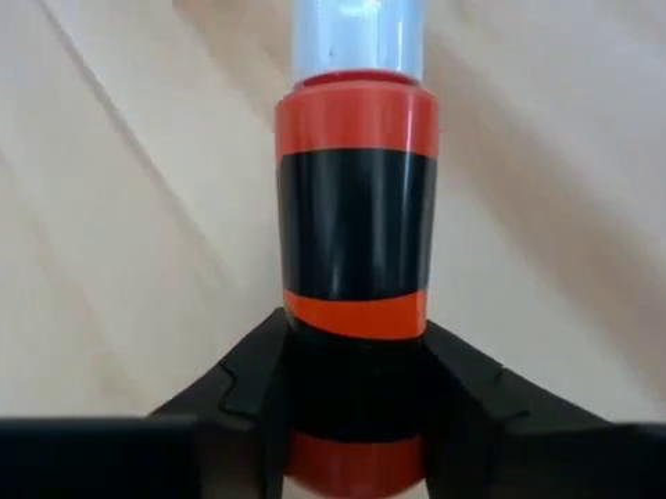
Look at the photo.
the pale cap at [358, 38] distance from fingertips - 6.4cm
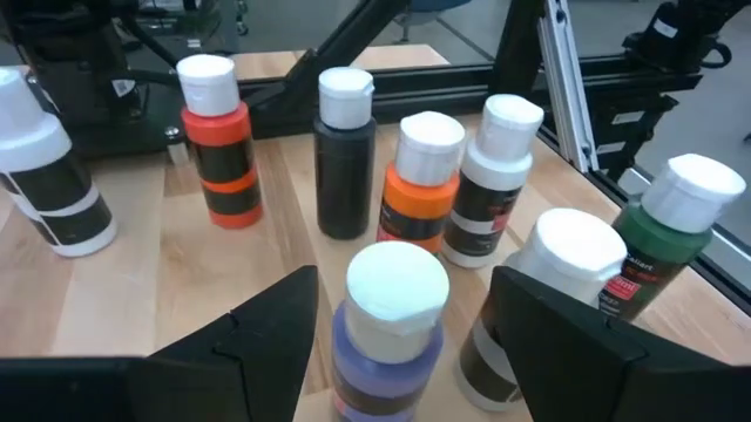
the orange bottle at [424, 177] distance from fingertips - 6.2cm
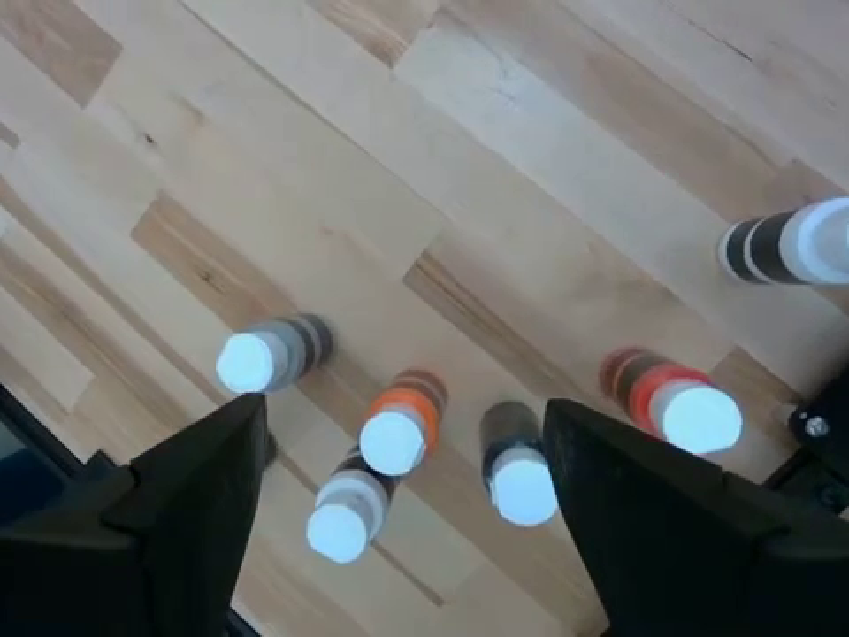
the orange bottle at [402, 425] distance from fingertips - 12.9cm
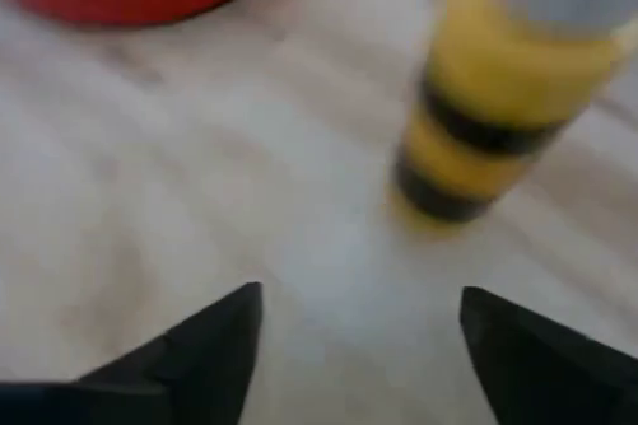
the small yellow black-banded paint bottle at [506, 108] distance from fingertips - 5.7cm
